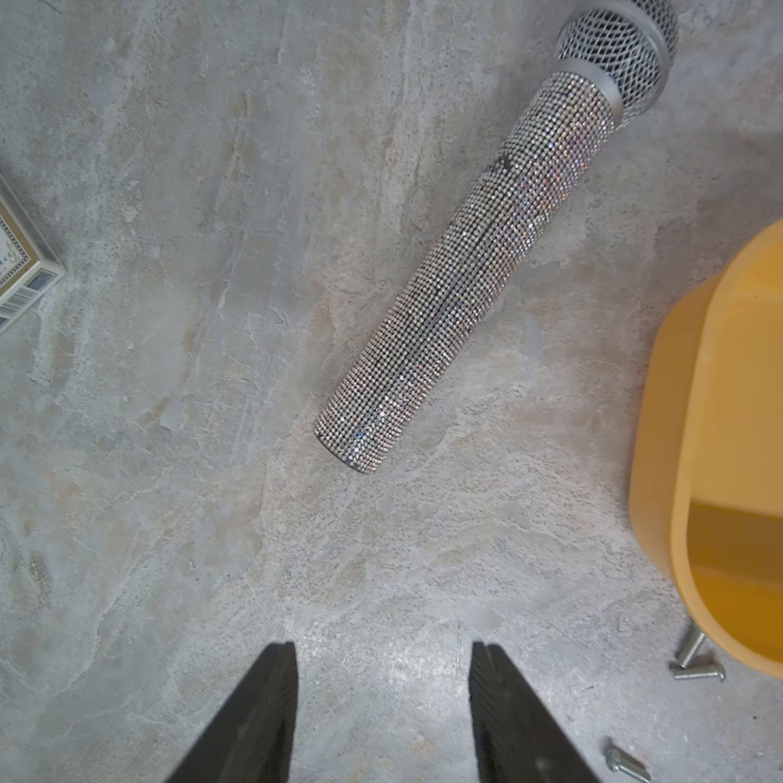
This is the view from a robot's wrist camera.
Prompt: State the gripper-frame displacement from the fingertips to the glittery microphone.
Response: 9.2 cm right; 13.2 cm up; 15.3 cm forward

